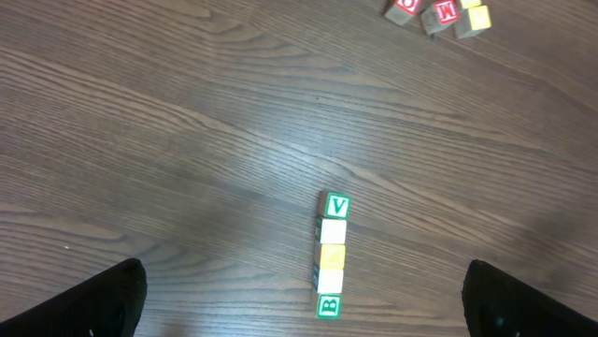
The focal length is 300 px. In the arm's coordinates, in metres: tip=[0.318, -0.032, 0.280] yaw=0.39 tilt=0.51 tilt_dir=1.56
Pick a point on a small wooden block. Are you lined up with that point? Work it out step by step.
Small wooden block: at (331, 227)
Going straight down, the gripper lands at: (249, 198)
Gap right in the image ≈ 0.098 m
Gap up in the image ≈ -0.034 m
Image right, in the arm's axes = (cos(yaw), sin(yaw)) = (cos(0.39), sin(0.39)) = (0.925, 0.380)
Image up, in the arm's axes = (-sin(yaw), cos(yaw)) = (-0.380, 0.925)
Move = gap right × image right + gap up × image up = 0.098 × (0.925, 0.380) + (-0.034) × (-0.380, 0.925) = (0.104, 0.006) m
New position = tip + move = (0.318, -0.032) + (0.104, 0.006) = (0.422, -0.026) m
Length of the move = √(0.104² + 0.006²) = 0.104 m
Lined up (within 0.02 m)? 0.104 ≥ 0.02, so no
